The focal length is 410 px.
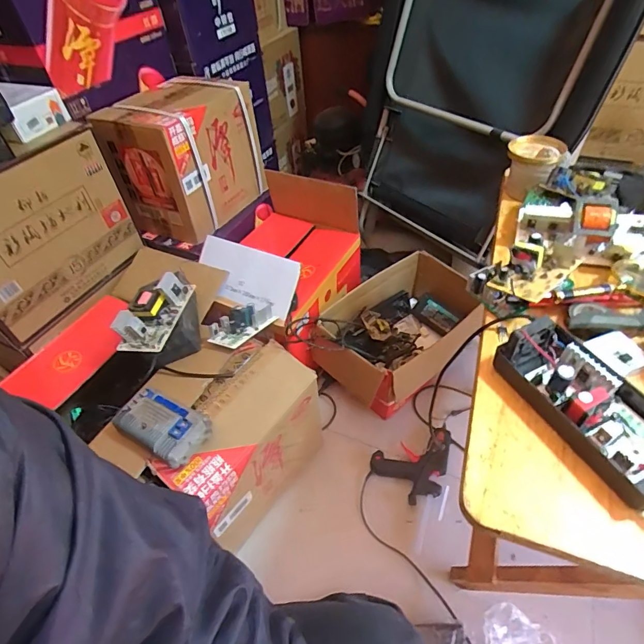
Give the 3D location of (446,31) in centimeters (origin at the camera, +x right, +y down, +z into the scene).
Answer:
(31.7, -73.8, 104.7)

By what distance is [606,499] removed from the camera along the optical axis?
352 millimetres

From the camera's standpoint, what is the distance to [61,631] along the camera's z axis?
0.634 ft

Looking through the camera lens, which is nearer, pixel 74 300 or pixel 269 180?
pixel 74 300

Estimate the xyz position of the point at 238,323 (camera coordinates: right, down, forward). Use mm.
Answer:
(-170, 3, 833)

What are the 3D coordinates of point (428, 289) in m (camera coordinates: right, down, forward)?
(0.310, -0.094, 1.196)

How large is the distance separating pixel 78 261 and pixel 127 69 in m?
0.450

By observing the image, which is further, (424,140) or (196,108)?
(424,140)

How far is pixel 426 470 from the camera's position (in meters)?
0.910

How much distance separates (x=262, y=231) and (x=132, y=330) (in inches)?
19.65

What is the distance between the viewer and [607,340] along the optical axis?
44.9 centimetres

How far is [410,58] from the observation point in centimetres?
112.0

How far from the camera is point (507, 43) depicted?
38.88 inches

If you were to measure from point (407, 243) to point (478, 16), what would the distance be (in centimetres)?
66.5

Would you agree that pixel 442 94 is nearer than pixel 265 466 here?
No

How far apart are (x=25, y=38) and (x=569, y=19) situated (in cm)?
105.8

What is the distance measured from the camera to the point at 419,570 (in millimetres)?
791

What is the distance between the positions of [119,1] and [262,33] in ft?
1.996

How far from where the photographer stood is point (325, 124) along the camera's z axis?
1.512m

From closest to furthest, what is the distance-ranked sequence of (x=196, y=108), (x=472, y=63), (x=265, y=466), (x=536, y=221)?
(x=536, y=221)
(x=265, y=466)
(x=196, y=108)
(x=472, y=63)

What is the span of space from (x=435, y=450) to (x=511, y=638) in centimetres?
35.3

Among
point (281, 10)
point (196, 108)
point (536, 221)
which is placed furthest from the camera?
point (281, 10)

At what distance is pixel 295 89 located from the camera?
1517mm
